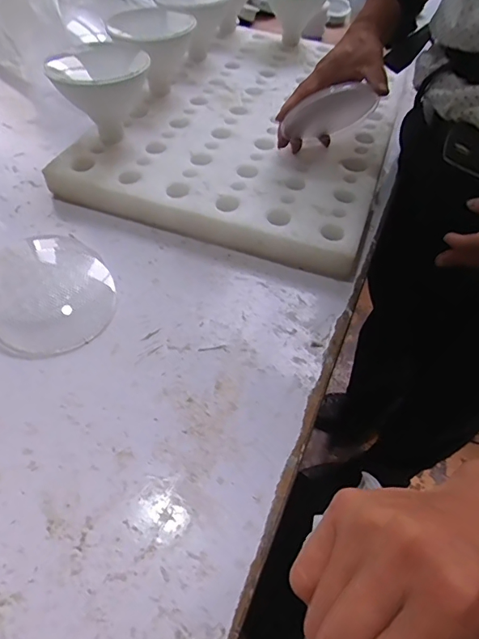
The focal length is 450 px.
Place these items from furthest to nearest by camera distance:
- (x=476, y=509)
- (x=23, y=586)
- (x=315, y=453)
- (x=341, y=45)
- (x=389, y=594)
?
1. (x=315, y=453)
2. (x=341, y=45)
3. (x=23, y=586)
4. (x=476, y=509)
5. (x=389, y=594)

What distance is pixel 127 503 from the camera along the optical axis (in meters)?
0.32

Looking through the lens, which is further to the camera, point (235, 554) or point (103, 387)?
point (103, 387)

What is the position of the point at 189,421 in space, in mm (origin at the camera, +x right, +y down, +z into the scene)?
(-41, 83, 368)

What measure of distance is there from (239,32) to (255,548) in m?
0.83

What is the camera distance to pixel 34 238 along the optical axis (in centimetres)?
48.7

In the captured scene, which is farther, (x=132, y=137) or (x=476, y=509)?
(x=132, y=137)

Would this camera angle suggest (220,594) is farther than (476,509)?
Yes

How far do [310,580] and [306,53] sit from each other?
826 millimetres

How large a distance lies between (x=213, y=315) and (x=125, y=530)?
203mm

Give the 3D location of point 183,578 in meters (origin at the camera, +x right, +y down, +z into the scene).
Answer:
(-0.037, 0.170, 0.297)

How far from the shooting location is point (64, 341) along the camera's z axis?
0.41 metres

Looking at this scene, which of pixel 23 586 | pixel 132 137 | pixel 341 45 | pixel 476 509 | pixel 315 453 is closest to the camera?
pixel 476 509

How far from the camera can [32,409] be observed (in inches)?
14.38

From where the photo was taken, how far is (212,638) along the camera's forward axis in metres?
0.28

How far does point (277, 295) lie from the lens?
46.3cm

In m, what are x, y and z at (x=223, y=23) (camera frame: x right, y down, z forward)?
(-0.027, -0.514, 0.785)

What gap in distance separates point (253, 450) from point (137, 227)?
11.43 inches

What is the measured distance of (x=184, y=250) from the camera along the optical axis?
49.4 cm

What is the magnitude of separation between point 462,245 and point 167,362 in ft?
0.93

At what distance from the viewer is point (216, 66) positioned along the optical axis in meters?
0.71

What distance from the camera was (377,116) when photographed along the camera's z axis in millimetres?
634

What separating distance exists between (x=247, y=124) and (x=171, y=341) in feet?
1.16
